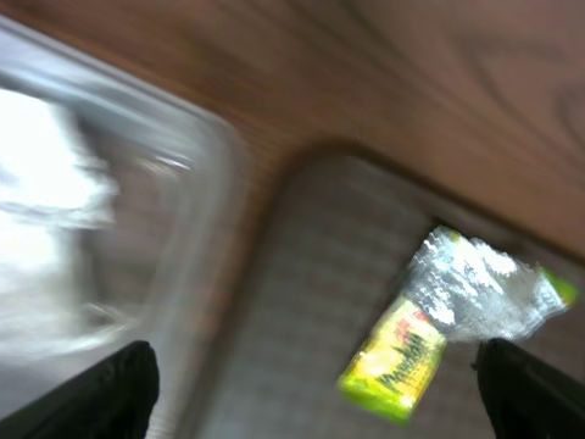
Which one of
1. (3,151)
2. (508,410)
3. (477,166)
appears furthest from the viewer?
(477,166)

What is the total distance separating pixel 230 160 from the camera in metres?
0.242

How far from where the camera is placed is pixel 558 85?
0.993ft

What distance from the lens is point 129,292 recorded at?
0.227 m

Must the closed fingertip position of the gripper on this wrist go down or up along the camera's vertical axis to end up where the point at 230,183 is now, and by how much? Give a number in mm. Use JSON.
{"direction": "up", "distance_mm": 56}

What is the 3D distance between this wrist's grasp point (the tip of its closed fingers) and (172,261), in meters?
0.157

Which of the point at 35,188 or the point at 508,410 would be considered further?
the point at 35,188

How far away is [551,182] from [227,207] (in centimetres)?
25.3

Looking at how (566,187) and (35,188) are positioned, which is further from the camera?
(566,187)

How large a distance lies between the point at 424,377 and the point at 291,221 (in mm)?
144

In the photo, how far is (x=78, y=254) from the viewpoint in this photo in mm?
220

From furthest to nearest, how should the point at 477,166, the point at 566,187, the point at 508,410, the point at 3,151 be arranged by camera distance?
the point at 566,187
the point at 477,166
the point at 3,151
the point at 508,410

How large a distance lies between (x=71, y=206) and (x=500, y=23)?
0.318 meters

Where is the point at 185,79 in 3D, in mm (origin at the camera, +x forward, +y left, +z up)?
(237, 62, 82)

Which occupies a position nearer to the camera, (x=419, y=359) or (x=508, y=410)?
(x=508, y=410)

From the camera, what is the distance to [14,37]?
21.5 centimetres

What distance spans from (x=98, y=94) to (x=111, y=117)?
1.4 centimetres

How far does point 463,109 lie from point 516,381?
247 millimetres

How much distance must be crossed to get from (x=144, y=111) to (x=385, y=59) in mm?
160

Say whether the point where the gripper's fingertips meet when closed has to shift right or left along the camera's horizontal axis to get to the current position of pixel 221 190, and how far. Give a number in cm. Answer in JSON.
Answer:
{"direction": "left", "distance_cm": 4.7}

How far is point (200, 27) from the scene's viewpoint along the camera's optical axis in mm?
239

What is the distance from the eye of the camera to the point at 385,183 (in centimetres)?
26.3

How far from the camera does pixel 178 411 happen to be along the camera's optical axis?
0.768 ft

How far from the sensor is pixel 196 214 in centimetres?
23.7

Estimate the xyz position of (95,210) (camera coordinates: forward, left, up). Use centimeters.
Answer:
(22.2, 10.7, 0.5)

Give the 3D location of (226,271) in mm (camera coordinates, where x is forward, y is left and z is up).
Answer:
(242, 40, -31)

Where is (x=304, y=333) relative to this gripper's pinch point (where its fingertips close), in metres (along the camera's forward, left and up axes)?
(0.155, -0.003, -0.038)
